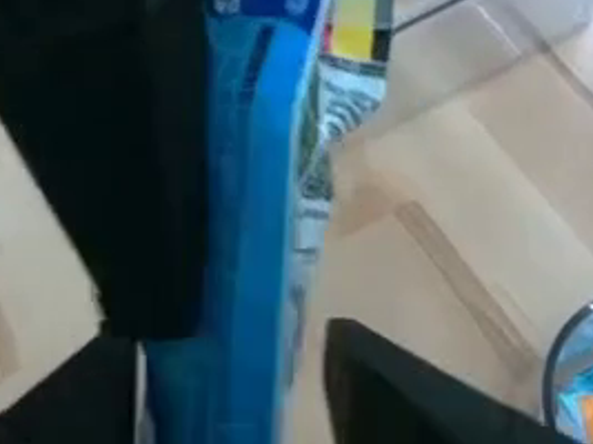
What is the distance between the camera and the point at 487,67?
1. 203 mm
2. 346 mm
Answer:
2.
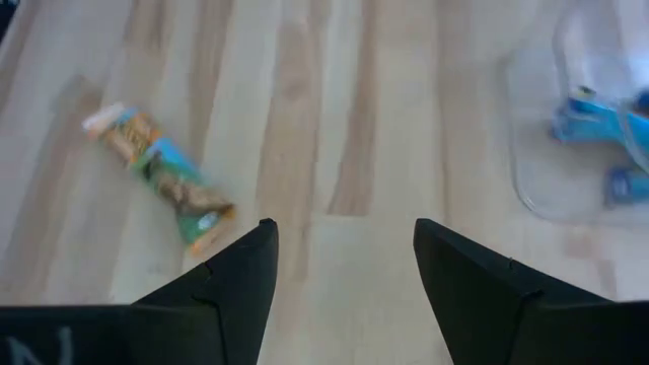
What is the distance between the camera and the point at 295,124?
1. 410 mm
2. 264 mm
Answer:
2.
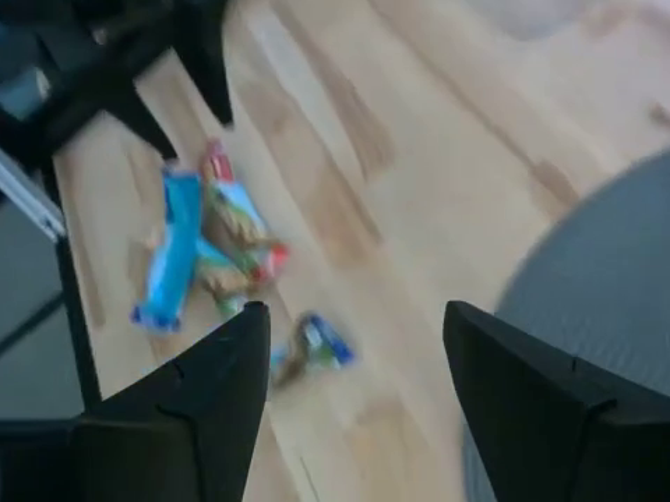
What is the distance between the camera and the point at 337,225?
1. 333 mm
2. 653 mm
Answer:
1.
